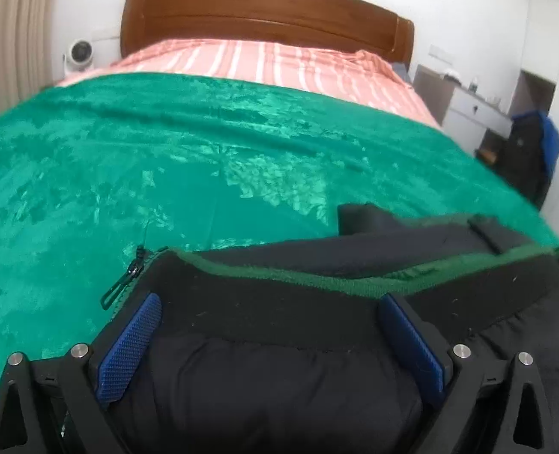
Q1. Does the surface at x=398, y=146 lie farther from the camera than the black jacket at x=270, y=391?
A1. Yes

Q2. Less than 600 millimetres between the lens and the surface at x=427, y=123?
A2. No

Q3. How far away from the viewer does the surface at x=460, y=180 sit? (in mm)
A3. 473 millimetres or so.

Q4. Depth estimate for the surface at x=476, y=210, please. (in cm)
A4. It's about 37.7 centimetres away.

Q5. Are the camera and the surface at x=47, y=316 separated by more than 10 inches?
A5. No

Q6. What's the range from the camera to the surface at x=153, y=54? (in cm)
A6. Estimated at 111.7 centimetres.

